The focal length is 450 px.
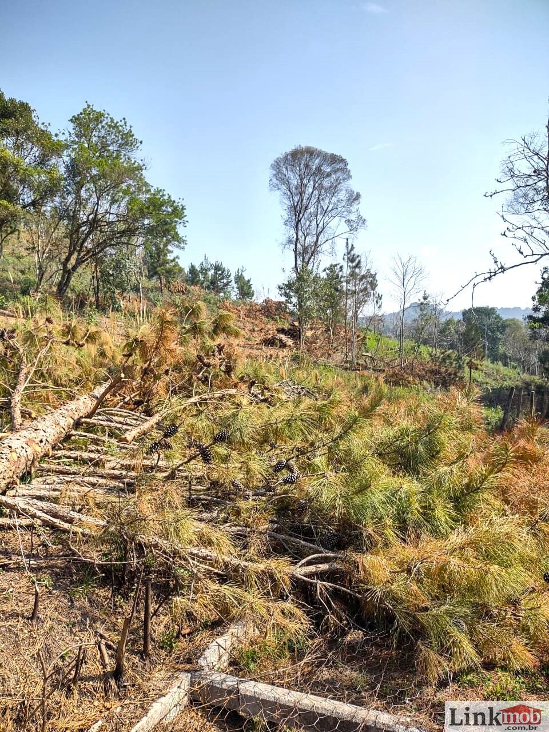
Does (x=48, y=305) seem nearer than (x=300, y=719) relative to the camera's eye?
No

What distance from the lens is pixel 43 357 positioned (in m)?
4.07

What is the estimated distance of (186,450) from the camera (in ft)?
10.1

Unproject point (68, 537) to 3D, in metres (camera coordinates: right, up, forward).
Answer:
(-1.15, -0.95, 2.49)

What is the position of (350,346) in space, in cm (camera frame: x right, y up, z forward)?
(290, 73, 1698)

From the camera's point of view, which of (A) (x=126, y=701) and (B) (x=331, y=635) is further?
(B) (x=331, y=635)

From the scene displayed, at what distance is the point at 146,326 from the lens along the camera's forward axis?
4.34m

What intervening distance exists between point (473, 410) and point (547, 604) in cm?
169

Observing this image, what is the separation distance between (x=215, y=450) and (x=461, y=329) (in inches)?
1033

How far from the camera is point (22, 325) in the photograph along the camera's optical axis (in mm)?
4504

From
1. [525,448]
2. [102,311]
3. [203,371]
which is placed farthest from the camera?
[102,311]

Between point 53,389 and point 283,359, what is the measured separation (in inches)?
207

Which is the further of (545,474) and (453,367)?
(453,367)

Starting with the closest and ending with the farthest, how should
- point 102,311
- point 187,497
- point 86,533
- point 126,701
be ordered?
1. point 126,701
2. point 86,533
3. point 187,497
4. point 102,311

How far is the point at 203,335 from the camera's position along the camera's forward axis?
4.80 m

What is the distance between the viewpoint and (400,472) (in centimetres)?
312

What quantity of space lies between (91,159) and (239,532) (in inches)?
571

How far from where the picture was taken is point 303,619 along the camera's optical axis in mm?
2273

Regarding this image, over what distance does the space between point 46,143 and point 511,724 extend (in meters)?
16.6

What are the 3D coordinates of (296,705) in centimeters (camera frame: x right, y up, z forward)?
(9, -143, 189)

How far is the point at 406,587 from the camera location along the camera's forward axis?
2.22 meters

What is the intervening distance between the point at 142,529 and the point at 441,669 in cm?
155

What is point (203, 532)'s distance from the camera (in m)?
2.44
